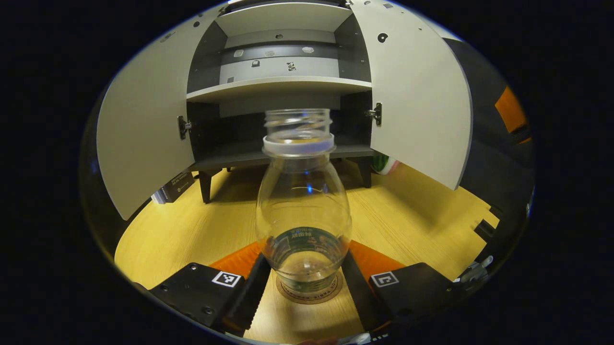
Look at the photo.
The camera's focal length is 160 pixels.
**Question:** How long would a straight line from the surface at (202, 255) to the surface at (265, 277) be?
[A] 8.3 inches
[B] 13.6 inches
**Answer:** A

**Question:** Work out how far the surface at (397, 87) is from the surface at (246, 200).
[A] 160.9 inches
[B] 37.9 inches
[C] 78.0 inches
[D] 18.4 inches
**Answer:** D

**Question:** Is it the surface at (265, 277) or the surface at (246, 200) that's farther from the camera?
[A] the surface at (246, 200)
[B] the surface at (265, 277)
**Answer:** A

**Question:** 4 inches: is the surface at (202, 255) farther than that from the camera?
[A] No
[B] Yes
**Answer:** B

